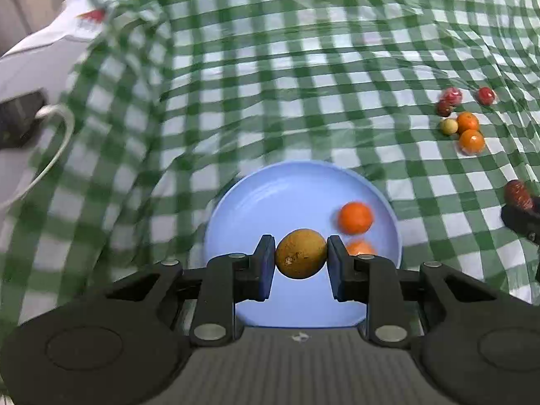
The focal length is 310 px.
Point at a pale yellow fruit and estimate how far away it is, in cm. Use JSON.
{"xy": [301, 254], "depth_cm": 13.2}
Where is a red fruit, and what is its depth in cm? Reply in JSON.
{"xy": [485, 94], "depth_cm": 45.8}
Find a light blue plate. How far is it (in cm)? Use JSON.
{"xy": [280, 198], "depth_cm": 35.3}
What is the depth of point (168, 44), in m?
0.515
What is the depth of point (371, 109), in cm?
45.1
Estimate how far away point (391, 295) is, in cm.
7.6
